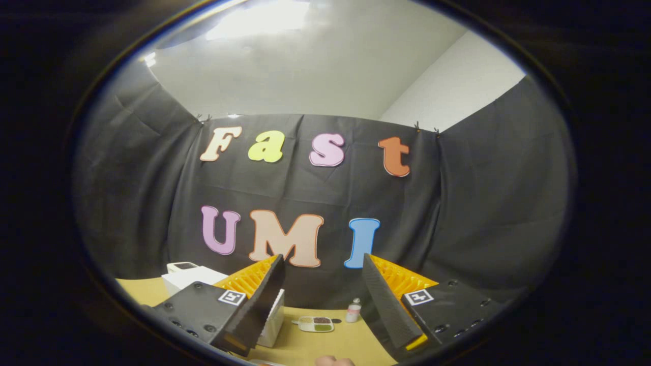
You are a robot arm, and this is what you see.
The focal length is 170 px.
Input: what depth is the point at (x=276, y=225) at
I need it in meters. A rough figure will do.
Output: 0.76 m
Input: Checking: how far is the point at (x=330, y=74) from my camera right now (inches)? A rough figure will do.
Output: 59 in
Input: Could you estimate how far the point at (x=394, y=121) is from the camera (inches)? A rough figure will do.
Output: 68 in
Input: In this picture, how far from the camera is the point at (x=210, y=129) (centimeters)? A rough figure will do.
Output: 90 cm
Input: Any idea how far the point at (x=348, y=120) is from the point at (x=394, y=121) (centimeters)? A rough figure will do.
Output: 113 cm
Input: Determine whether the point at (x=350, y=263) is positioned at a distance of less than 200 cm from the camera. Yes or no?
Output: yes
